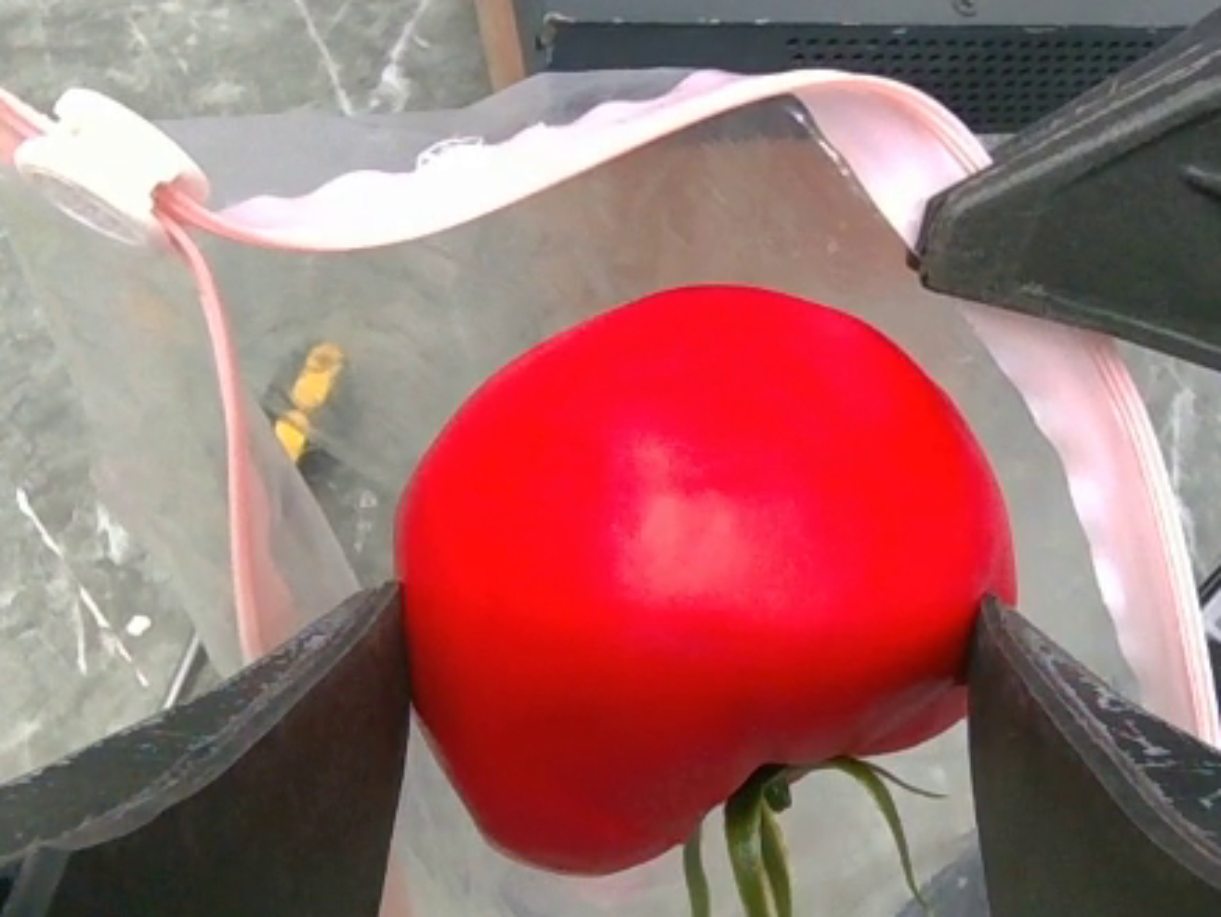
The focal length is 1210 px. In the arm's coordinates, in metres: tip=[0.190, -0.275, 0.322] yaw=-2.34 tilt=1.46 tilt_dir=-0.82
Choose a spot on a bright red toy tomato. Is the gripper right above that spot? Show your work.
Bright red toy tomato: pixel (701, 561)
Where the gripper would land: (700, 625)
Offset right in the image ≈ -0.010 m
Offset up in the image ≈ -0.004 m
Image right, in the arm's axes = (cos(yaw), sin(yaw)) = (cos(-2.34), sin(-2.34)) = (-0.696, -0.718)
Image up, in the arm's axes = (-sin(yaw), cos(yaw)) = (0.718, -0.696)
Move = offset right · image right + offset up · image up = -0.010 · (-0.696, -0.718) + (-0.004) · (0.718, -0.696) = (0.004, 0.010) m
Goal = tip + move = (0.190, -0.275) + (0.004, 0.010) = (0.194, -0.265) m
Length of the move = √(0.004² + 0.010²) = 0.011 m
Lined up (within 0.02 m)? 0.011 < 0.02, so yes
